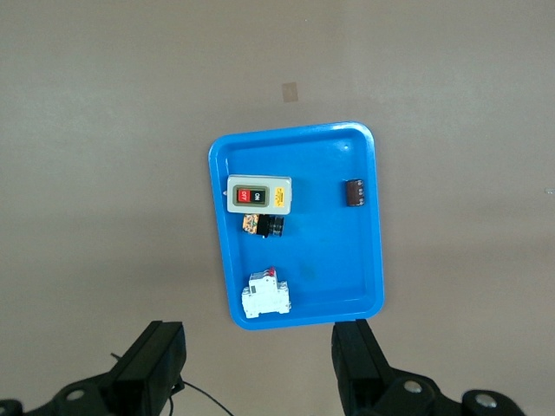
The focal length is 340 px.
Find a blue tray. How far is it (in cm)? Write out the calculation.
Location: (326, 255)
Edge pixels: (288, 128), (309, 323)
Size in the image = √((309 − 288)² + (323 − 128)²) = 196 px
Real size ≈ 32.9 cm
Distance = focal length × real size / size in the image = 340 × 32.9 / 196 = 57.1 cm
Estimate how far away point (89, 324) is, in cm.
61.0
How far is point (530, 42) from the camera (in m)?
0.528
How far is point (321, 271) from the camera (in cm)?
59.0
